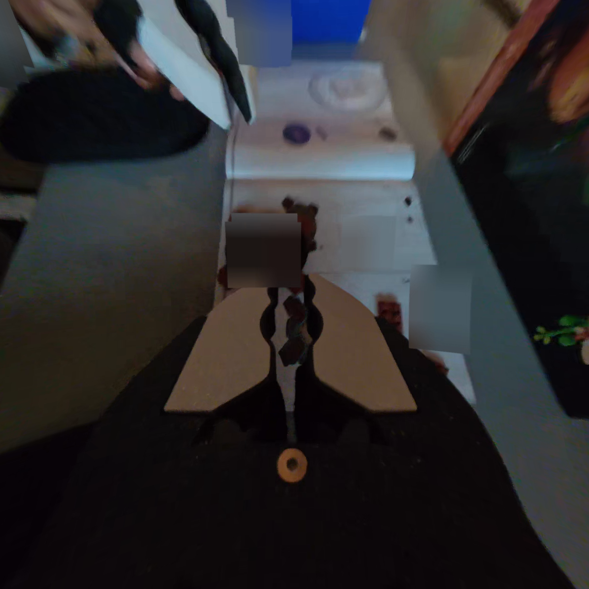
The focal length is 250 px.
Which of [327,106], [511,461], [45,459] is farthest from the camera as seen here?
[327,106]

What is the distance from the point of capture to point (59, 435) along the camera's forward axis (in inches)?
5.39

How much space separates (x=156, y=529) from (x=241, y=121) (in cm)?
30.4

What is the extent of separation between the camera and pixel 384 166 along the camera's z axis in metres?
0.233

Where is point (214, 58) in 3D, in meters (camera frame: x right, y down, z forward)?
(-0.051, -0.150, 0.157)

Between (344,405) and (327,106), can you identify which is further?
(327,106)

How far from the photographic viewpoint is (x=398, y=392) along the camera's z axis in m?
0.068

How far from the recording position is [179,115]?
23.6 cm

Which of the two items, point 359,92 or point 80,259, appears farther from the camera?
point 359,92

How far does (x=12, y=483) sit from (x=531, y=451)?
28.5 cm

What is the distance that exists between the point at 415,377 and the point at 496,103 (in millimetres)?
247

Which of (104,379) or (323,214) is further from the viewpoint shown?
(323,214)

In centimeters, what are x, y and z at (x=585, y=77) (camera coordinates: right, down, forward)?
(16.5, -12.3, 14.0)

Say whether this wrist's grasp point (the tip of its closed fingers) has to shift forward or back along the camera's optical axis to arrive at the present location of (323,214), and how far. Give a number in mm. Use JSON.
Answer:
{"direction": "forward", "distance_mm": 72}

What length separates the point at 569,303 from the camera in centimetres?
15.4

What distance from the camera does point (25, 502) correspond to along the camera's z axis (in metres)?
0.116

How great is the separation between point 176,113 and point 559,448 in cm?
39.6

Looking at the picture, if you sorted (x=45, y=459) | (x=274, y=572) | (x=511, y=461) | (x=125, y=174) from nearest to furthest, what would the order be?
(x=274, y=572), (x=45, y=459), (x=511, y=461), (x=125, y=174)

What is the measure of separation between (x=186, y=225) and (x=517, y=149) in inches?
10.19

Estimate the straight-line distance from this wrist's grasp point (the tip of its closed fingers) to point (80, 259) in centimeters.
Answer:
16.8

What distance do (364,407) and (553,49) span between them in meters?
0.250

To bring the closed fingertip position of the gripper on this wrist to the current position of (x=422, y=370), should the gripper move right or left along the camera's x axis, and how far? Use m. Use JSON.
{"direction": "right", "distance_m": 0.040}

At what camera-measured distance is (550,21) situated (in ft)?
0.511

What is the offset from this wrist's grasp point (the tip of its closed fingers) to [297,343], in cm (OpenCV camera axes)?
(0.3, 4.4, 2.8)

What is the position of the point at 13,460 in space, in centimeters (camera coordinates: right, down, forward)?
(-14.2, 8.4, 12.5)

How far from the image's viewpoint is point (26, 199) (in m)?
0.295

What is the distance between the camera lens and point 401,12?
14.56 inches
